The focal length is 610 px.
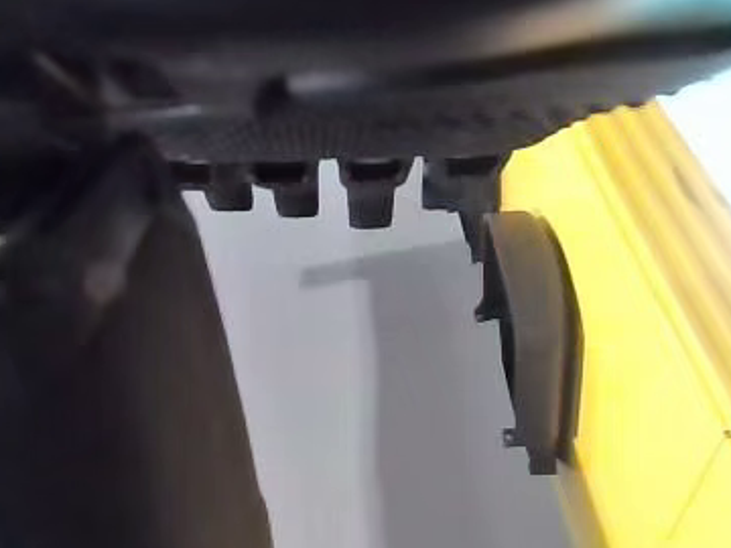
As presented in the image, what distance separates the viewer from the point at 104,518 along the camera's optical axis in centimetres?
5.5

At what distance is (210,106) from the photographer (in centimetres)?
6.3

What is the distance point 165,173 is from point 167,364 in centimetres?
2.2

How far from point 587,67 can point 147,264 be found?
4.9 cm

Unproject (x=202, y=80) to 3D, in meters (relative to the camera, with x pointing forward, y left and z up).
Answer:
(0.060, 0.016, 0.020)

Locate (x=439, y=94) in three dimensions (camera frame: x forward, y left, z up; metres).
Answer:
(0.066, -0.008, 0.019)

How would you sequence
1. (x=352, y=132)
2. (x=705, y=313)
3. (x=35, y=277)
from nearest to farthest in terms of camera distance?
(x=35, y=277), (x=352, y=132), (x=705, y=313)

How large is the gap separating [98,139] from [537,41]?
0.04 m

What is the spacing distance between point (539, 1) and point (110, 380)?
53 mm

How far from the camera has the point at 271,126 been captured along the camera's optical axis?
0.221ft

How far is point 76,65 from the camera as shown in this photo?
0.06 metres

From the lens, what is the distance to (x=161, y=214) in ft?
0.22

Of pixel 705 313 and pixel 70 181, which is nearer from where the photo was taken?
pixel 70 181

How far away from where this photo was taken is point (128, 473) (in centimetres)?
5.8

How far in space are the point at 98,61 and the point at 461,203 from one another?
0.10 m

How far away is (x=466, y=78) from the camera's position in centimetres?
6.3

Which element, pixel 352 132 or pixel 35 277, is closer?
pixel 35 277

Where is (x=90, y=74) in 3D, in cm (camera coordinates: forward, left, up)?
(5.8, 2.8, 2.0)

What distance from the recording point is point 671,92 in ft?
0.25

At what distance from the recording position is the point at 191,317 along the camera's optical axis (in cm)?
7.1

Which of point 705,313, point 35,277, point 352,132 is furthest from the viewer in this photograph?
point 705,313
